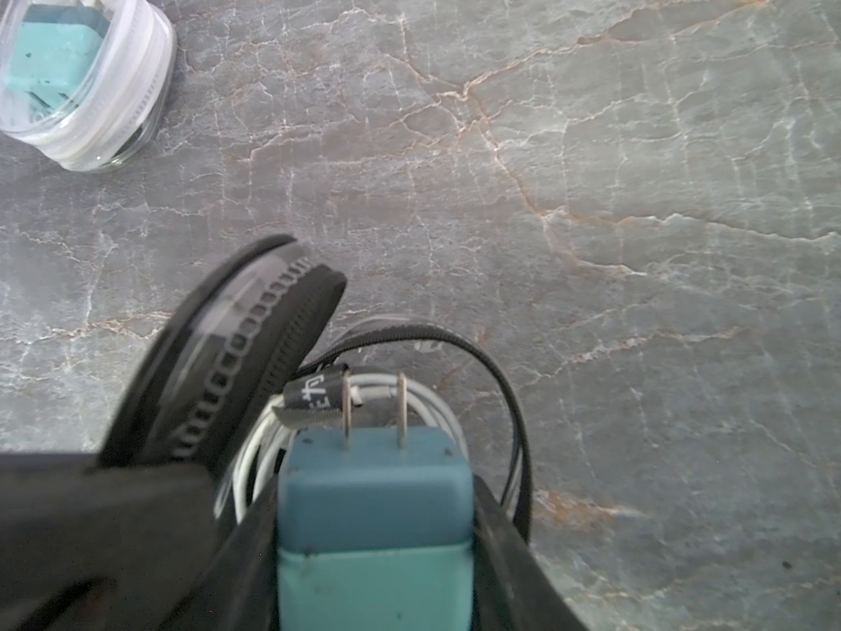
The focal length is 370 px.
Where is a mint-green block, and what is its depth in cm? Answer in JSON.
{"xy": [409, 588], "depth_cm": 7.3}
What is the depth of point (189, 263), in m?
0.18
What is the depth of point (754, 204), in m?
0.14
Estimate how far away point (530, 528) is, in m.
0.13
